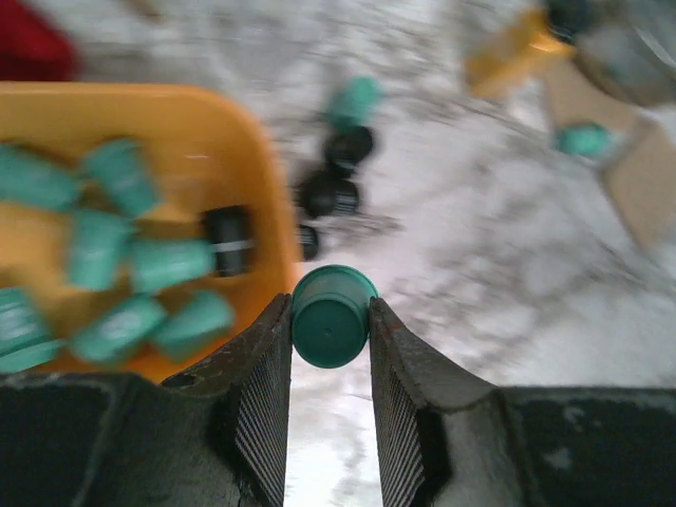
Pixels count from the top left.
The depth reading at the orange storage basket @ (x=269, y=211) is 24.8 centimetres.
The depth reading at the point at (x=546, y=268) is 41.1 centimetres.
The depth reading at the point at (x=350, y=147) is 29.2 centimetres.
